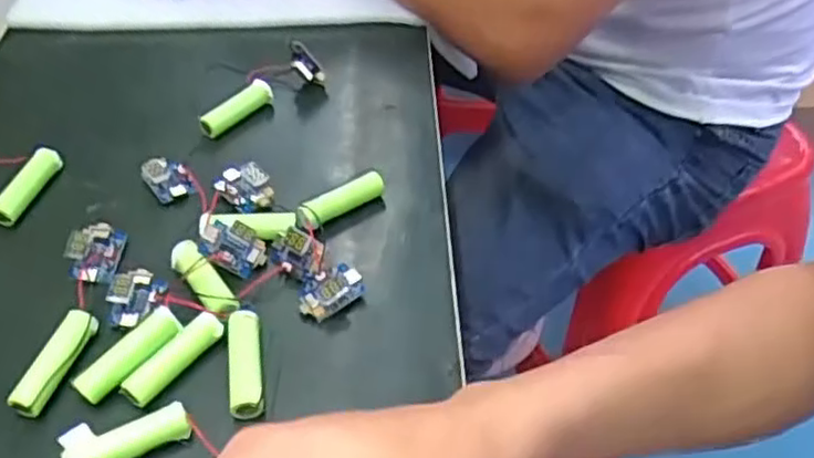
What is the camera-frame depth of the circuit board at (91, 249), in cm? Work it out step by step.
Opposite edges: (64, 252), (123, 252)
Real span parallel to the image plane ~ 3.0 cm
Span in pixels = 123 - 64 = 59 px
Focal length ~ 740 px
Depth = focal length * real span / span in pixels = 740 * 3.0 / 59 = 37.6 cm
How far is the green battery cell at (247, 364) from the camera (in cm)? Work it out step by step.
Opposite edges: (242, 309), (246, 420)
Real span parallel to the image plane ~ 5.0 cm
Span in pixels = sqrt((246 - 242)**2 + (420 - 309)**2) = 111 px
Depth = focal length * real span / span in pixels = 740 * 5.0 / 111 = 33.3 cm
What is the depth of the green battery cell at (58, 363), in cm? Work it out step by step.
Opposite edges: (88, 312), (17, 413)
Real span parallel to the image plane ~ 5.6 cm
Span in pixels = sqrt((88 - 17)**2 + (413 - 312)**2) = 123 px
Depth = focal length * real span / span in pixels = 740 * 5.6 / 123 = 33.7 cm
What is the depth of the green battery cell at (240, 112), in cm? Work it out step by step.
Opposite edges: (201, 130), (270, 86)
Real span parallel to the image plane ~ 5.1 cm
Span in pixels = sqrt((270 - 201)**2 + (130 - 86)**2) = 82 px
Depth = focal length * real span / span in pixels = 740 * 5.1 / 82 = 46.0 cm
